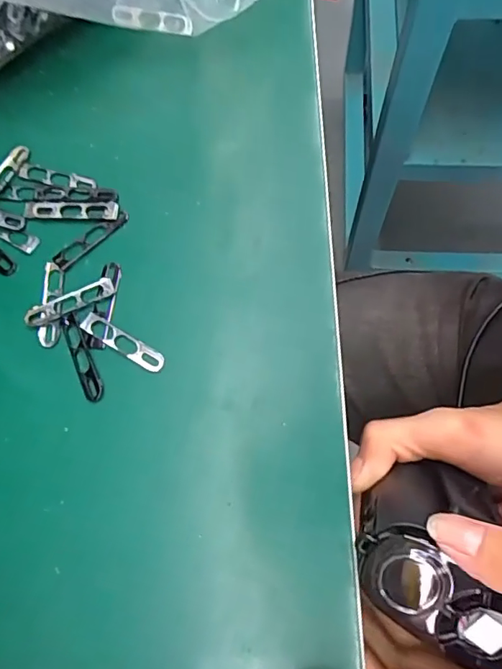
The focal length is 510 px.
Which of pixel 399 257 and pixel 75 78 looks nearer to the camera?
pixel 75 78

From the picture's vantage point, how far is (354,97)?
3.452ft

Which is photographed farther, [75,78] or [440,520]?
[75,78]

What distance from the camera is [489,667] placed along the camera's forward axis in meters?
0.186

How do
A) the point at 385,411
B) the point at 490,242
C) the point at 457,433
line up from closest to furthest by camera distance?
the point at 457,433 → the point at 385,411 → the point at 490,242

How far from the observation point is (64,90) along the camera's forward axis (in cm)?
29.0

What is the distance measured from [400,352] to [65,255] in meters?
0.264

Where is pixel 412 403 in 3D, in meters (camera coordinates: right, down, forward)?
(0.128, 0.054, 0.401)

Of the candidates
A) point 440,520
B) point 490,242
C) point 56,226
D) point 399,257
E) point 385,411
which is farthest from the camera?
point 490,242

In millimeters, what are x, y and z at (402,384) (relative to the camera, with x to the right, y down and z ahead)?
(120, 39, 400)

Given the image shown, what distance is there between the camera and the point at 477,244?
3.501 ft

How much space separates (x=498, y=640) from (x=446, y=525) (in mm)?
46

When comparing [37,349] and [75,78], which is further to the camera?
[75,78]

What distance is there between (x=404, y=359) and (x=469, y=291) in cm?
7.5

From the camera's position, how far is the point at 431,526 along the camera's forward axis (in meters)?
0.185

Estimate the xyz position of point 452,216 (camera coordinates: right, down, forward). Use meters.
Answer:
(0.411, -0.240, 1.033)

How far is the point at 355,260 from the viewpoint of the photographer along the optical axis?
3.089ft

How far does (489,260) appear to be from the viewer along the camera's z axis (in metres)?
0.916

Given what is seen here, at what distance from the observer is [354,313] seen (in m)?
0.421

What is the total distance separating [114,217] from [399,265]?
76.2cm

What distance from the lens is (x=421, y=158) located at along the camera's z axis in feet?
2.120

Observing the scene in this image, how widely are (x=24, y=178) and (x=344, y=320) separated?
25.9cm

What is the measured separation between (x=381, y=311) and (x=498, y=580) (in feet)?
0.874
